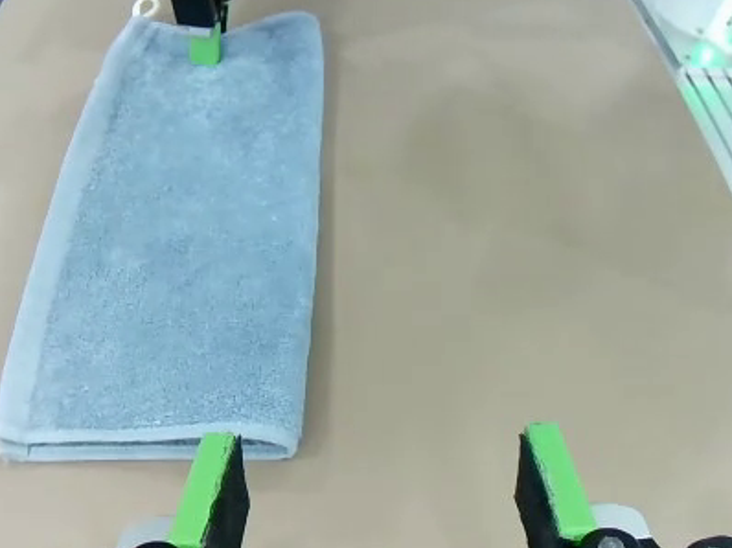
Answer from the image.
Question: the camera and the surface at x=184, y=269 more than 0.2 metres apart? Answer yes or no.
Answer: Yes

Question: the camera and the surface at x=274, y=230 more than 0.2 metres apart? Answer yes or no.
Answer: Yes

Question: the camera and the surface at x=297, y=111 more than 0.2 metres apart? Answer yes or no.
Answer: Yes

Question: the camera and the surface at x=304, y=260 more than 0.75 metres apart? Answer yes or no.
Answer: No

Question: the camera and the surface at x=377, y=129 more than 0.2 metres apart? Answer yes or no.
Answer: Yes

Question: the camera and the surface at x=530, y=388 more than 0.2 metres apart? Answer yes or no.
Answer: Yes

